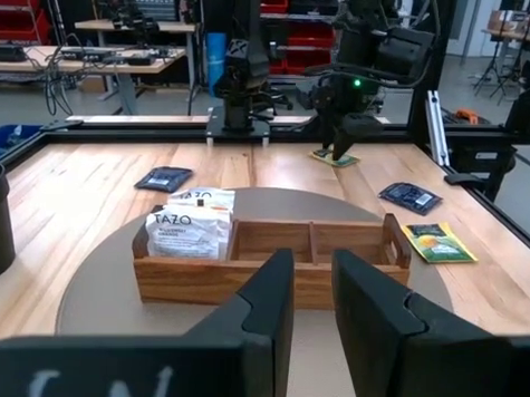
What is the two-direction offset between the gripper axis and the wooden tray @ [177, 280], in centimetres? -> The gripper should go 10.2 centimetres to the left and 11.8 centimetres down.
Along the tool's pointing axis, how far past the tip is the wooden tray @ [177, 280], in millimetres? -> 182 millimetres forward.
